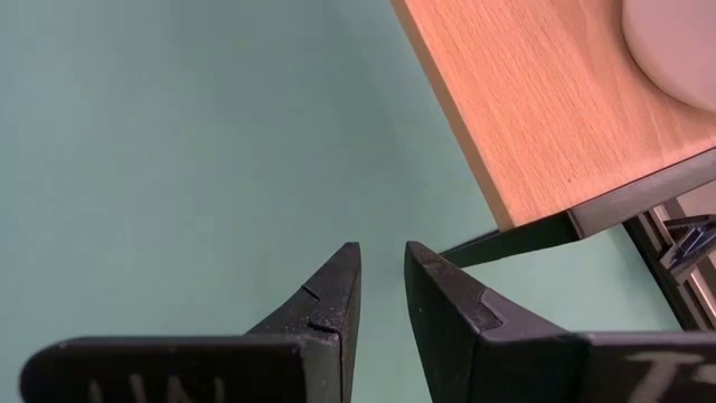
Depth-wise, the spot at (650, 190) or the spot at (60, 325): which comes first? Return JSON. Answer: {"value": "spot at (650, 190)"}
Compute the depth of the spot at (159, 184) in camera coordinates. Report lengths in centimeters. Return JSON. Answer: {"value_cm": 28.5}
Estimate the camera's range to the spot at (402, 377). Report lengths in centimeters. Return JSON. Answer: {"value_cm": 27.8}
Find the depth of the spot at (487, 271). Report lengths in centimeters. Return JSON. Answer: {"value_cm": 31.1}
